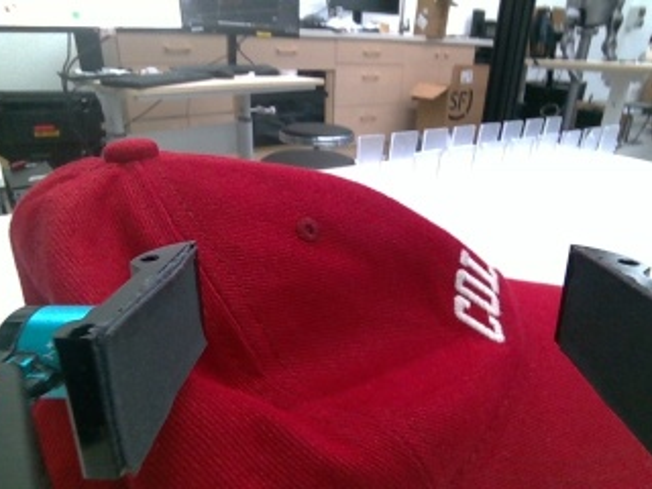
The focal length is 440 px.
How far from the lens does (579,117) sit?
3.624 m

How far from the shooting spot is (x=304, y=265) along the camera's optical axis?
132 mm

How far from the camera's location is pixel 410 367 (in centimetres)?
12.9

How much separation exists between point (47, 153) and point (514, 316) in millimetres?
2789

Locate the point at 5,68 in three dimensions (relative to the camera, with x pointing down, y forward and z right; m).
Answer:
(-0.955, 2.419, -1.738)

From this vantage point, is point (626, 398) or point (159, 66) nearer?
point (626, 398)

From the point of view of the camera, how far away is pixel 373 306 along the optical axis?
137mm

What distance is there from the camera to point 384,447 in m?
0.104

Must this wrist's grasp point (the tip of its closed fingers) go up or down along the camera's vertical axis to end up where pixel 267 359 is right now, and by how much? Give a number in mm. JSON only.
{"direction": "down", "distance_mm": 24}

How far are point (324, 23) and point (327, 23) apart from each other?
0.015 m

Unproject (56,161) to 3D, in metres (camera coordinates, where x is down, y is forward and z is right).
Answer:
(-0.450, 2.434, -1.472)

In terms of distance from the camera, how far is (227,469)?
9.4 centimetres

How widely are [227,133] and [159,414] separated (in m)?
2.066

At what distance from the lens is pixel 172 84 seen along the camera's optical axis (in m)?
1.398

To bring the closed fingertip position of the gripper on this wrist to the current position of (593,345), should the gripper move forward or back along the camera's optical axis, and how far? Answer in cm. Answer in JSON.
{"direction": "back", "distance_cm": 2.8}

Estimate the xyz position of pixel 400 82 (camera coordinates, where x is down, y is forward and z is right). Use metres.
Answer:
(-1.183, 3.213, 0.544)

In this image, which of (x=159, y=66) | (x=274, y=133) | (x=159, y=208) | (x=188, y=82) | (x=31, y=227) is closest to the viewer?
(x=31, y=227)

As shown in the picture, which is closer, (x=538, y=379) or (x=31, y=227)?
(x=31, y=227)

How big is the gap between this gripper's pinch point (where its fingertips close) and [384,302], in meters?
0.028

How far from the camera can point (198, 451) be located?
9.3 cm

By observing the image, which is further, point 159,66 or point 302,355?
point 159,66

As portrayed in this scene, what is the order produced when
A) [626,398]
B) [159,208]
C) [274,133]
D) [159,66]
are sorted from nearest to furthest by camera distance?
[626,398], [159,208], [159,66], [274,133]

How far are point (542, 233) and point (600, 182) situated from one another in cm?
20.8

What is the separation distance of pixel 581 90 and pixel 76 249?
13.730 ft

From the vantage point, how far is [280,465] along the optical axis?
96 mm

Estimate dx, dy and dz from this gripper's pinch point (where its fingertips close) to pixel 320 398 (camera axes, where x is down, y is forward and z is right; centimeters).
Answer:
(3.3, 0.4, -1.4)

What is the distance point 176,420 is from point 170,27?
1.797 metres
